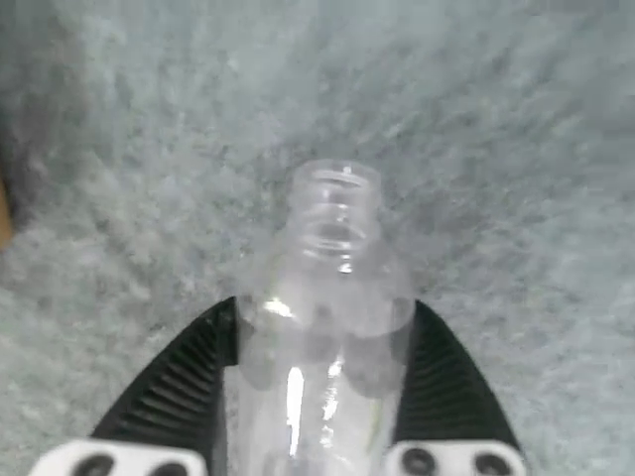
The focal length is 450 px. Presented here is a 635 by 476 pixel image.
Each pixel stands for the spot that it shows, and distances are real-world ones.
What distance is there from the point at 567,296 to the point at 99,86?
14.5 centimetres

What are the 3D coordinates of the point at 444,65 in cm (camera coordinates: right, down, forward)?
(2.9, -4.2, 11.0)

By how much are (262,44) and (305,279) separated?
6.2 cm

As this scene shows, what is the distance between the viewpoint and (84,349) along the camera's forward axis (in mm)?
154

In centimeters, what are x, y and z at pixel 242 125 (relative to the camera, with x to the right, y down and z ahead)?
(-2.2, -3.0, 11.8)

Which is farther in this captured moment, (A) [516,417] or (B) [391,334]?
(A) [516,417]

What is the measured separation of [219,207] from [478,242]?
76 millimetres

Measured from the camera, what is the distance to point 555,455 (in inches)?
6.64

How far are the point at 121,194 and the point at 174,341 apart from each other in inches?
1.92

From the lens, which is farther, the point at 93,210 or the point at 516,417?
the point at 516,417

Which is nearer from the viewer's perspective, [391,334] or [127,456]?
[127,456]

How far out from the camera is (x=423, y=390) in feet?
0.315

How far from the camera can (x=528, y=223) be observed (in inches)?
5.01

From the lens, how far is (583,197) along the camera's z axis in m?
0.123

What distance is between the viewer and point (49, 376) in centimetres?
16.0

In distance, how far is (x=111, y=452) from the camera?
73mm

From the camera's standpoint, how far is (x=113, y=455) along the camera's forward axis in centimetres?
7.3
